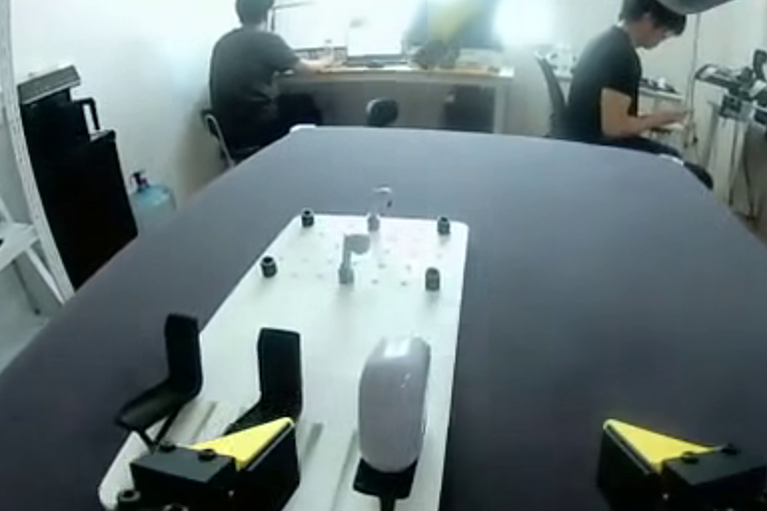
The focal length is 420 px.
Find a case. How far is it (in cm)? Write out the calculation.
Position in the image: (394, 404)
Opposite edges: (358, 424), (424, 428)
Apparent size = √((424 − 358)² + (428 − 424)²) = 66 px
True size ≈ 2.3 cm
Distance = focal length × true size / apparent size = 420 × 2.3 / 66 = 14.6 cm
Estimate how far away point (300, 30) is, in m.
2.274
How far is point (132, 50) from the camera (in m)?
1.414
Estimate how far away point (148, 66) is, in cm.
155.5
